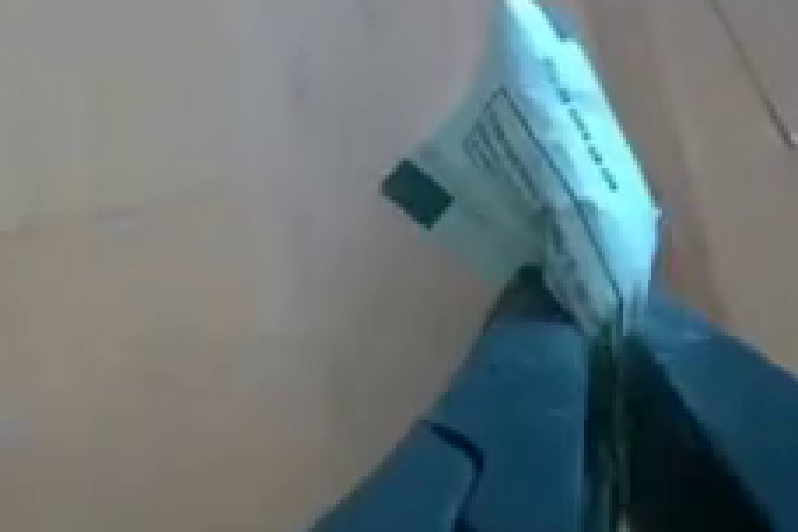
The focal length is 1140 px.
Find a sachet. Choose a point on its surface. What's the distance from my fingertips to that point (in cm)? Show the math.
Where the fingertips would meet: at (608, 323), depth ≈ 10.9 cm
Sachet: at (537, 173), depth ≈ 8.6 cm
Ahead = object depth − fingertip depth = 8.6 − 10.9 = -2.3 cm
Right of the fingertips ≈ -0.8 cm
Down from the fingertips ≈ -1.5 cm
Straight-line distance = √(ahead² + right² + down²) = √((-2.3)² + (-0.8)² + (-1.5)²) = 2.9 cm
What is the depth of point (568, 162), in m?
0.09
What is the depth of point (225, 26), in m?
0.10
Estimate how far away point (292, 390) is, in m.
0.09
